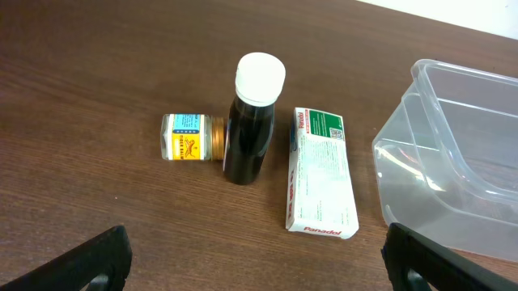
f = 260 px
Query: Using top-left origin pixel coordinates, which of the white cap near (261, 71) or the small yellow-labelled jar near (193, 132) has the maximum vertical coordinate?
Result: the small yellow-labelled jar
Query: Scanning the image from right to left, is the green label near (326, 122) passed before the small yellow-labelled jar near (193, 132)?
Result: yes
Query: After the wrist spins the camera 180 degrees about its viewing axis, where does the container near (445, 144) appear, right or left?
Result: left
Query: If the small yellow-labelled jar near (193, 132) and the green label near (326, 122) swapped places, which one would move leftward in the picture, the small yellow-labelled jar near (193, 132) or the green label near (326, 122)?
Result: the green label
